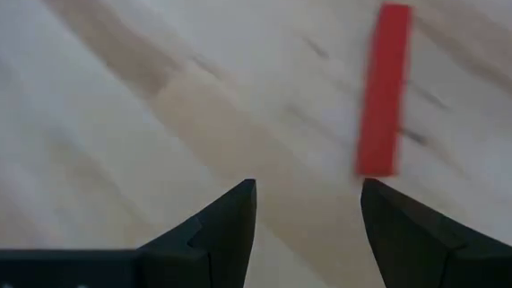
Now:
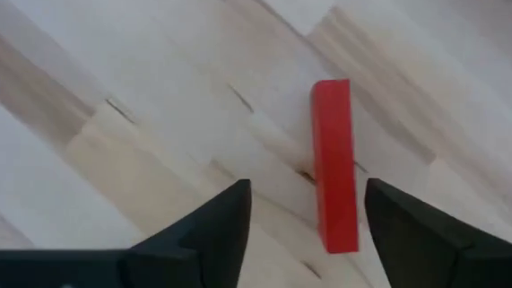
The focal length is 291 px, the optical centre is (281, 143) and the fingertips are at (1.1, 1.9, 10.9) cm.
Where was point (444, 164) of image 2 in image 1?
out of view
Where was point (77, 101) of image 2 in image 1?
[164, 56]
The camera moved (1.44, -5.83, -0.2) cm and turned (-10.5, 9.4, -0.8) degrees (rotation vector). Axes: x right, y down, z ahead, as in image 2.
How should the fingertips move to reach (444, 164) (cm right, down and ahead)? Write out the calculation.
Same point in image 1: out of view, so can't triangulate
Depth by eye: about 15.1 cm
Right of the camera = (x - centre x) * depth / focal length = (444 - 281) * 15.1 / 291 = 8.5 cm
Down from the camera = (y - centre y) * depth / focal length = (164 - 143) * 15.1 / 291 = 1.1 cm
From the fingertips = (right, down, depth) - fingertips = (8.5, 1.1, 15.1) - (1.1, 1.9, 10.9) = (7.4, -0.8, 4.2) cm
Between the fingers? no
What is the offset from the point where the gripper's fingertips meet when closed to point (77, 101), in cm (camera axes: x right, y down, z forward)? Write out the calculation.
Same point in image 1: (164, 56)
Lens distortion: small
Corrected for the turn = (164, 56) rotated by (10.5, -9.4, 0.8) degrees = (93, -20)
Disparity in y = -20 - 101 = -121 px
Pixels from centre = -20 - 143 = -163 px
Depth = (focal length * move down - pixels from centre * move ahead) / disparity = (291 * (-5.83) - (-163) * (-0.2)) / (-121) = (-1696.53 - 32.6) / (-121) = -1729.13 / (-121) = 14.3 cm
Right of the camera = (x - centre x) * depth / focal length = (77 - 281) * 14.3 / 291 = -10.0 cm
Down from the camera = (y - centre y) * depth / focal length = (101 - 143) * 14.3 / 291 = -2.1 cm
From the fingertips = (right, down, depth) - fingertips = (-10.0, -2.1, 14.3) - (1.1, 1.9, 10.9) = (-11.1, -4.0, 3.4) cm
Between the fingers? no
